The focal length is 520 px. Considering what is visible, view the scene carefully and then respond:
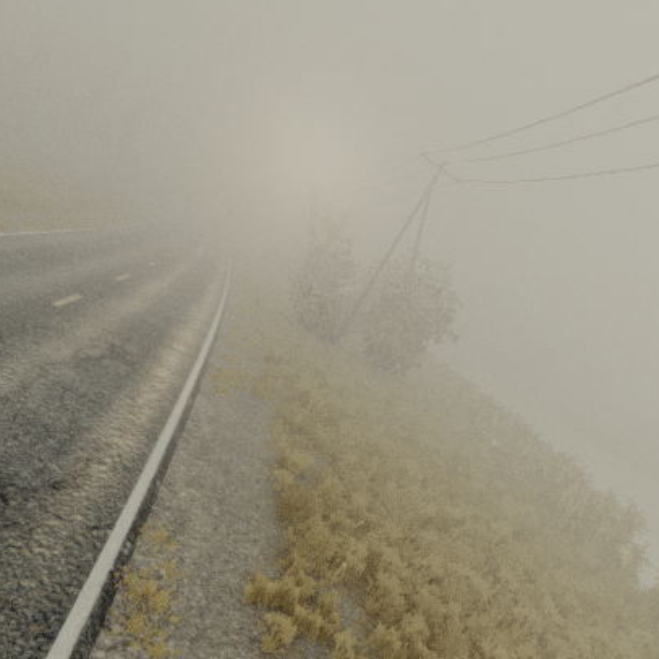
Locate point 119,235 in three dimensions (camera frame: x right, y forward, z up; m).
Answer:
(-11.35, 29.21, 5.07)

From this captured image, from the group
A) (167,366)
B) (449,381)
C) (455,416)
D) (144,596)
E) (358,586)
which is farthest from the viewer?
(449,381)

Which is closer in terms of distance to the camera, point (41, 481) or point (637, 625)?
point (41, 481)

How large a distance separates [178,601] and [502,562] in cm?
752

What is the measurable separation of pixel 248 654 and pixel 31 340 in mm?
7504

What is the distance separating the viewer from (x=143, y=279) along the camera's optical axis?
20.9 meters

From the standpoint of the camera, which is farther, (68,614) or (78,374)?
(78,374)

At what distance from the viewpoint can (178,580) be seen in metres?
6.45

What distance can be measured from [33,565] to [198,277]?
23.9 m

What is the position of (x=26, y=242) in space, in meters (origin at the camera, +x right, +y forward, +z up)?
(-10.01, 18.08, 2.88)

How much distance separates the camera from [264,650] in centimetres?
595

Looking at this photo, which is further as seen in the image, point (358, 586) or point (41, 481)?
point (358, 586)

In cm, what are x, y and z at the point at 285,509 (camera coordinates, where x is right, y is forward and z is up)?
(-71, 884, -306)

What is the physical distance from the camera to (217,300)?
82.5 ft

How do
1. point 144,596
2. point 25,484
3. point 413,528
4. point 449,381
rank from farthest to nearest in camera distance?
point 449,381 → point 413,528 → point 25,484 → point 144,596

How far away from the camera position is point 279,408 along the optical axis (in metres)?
14.6

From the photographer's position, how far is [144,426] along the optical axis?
9.45 meters

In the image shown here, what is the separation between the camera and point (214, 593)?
6.51m

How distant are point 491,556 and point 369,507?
2.95 metres

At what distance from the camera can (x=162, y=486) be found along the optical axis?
815 cm

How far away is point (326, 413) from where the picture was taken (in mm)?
15007
